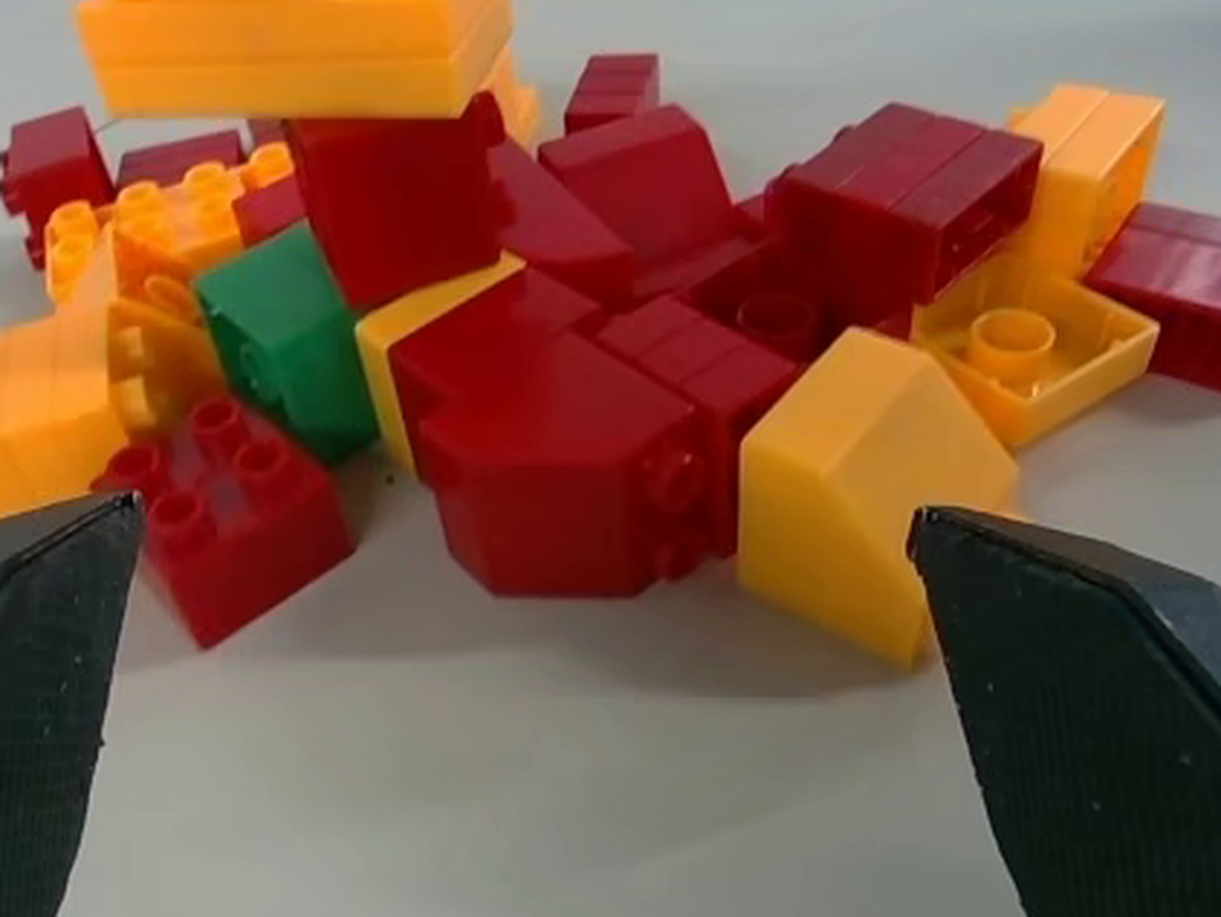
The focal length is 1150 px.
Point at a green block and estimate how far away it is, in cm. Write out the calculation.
Position in the image: (279, 313)
Endpoints: (244, 255), (344, 456)
Size in pixels = sqrt((344 - 244)^2 + (456 - 255)^2) = 225 px
Real size ≈ 4.2 cm
Distance = focal length * real size / size in pixels = 1150 * 4.2 / 225 = 21.5 cm
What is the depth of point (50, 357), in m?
0.200
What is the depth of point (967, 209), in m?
0.176
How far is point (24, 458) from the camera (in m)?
0.189
